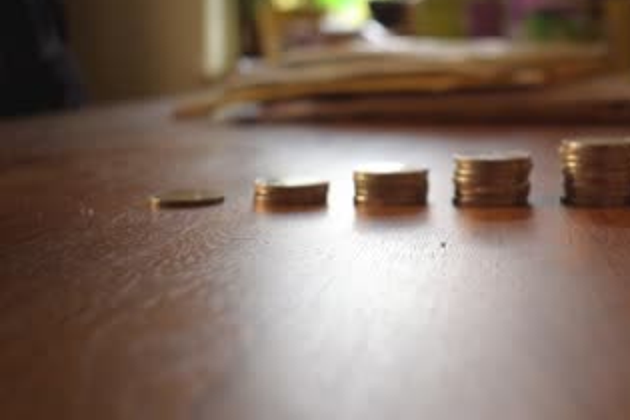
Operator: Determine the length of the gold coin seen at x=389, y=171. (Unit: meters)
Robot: approx. 0.02 meters
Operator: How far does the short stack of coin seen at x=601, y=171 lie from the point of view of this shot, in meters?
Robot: approx. 0.60 meters
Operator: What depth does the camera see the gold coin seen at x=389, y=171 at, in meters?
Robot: approx. 0.61 meters
